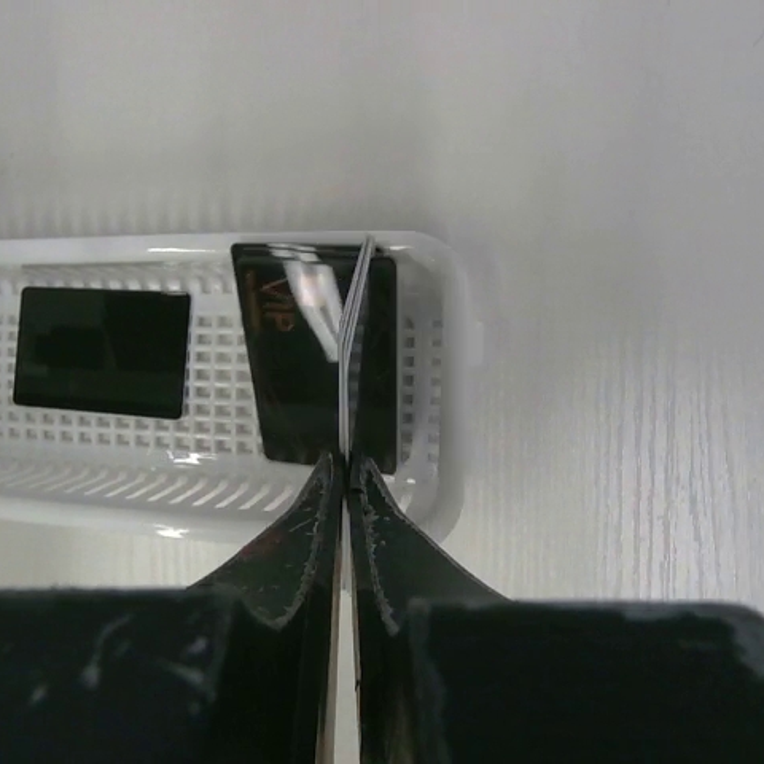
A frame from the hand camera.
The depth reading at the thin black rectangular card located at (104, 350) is 271 millimetres.
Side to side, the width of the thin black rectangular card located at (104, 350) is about 53 millimetres.
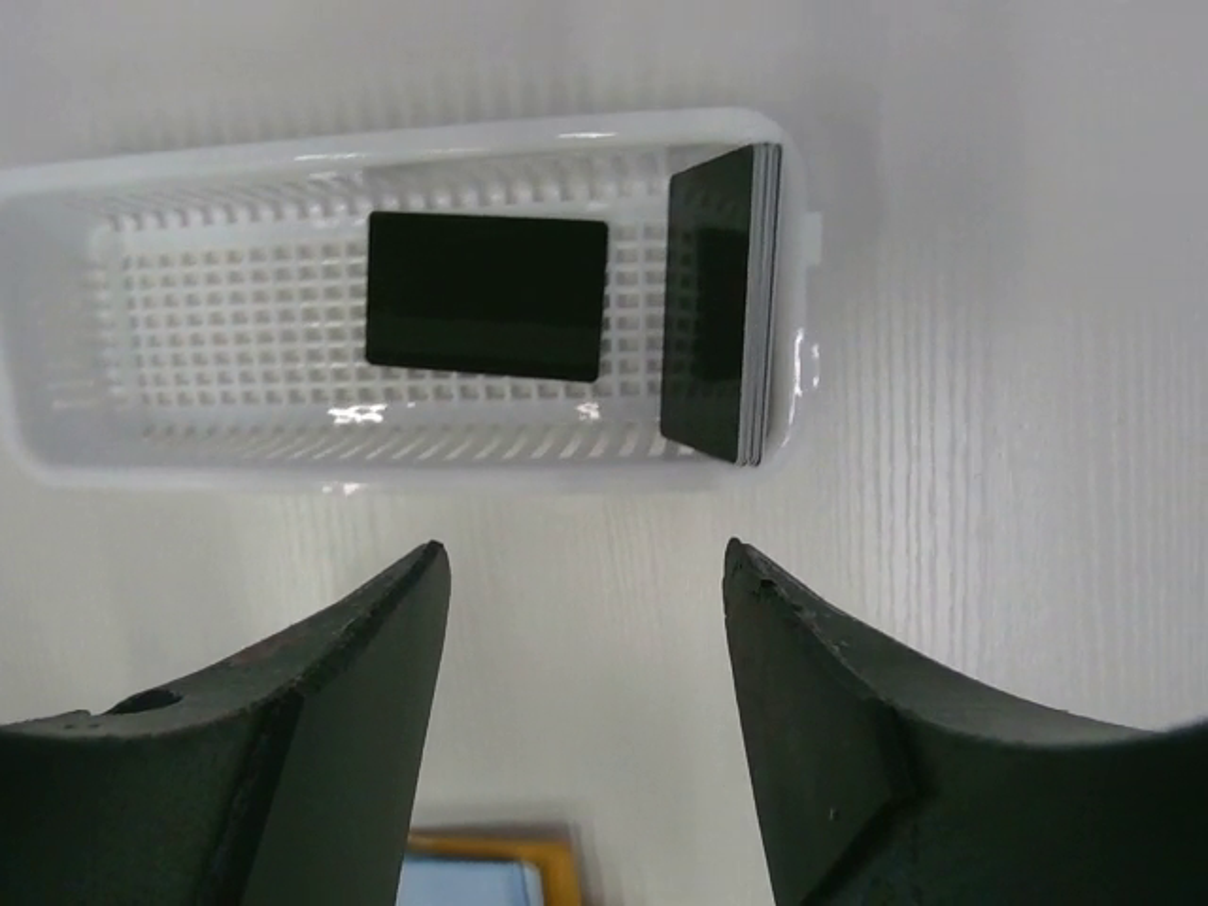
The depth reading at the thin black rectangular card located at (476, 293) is 256 millimetres.
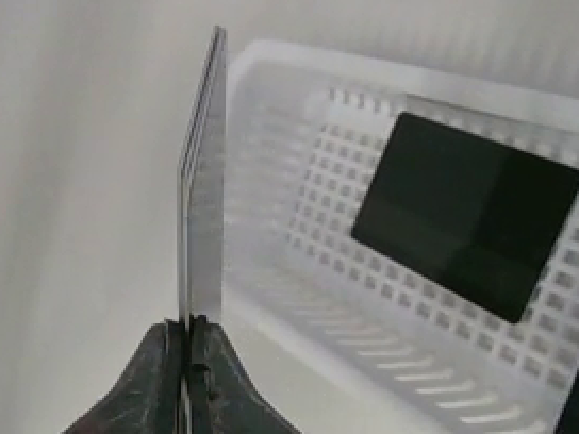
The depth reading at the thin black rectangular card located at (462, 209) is 295 millimetres.
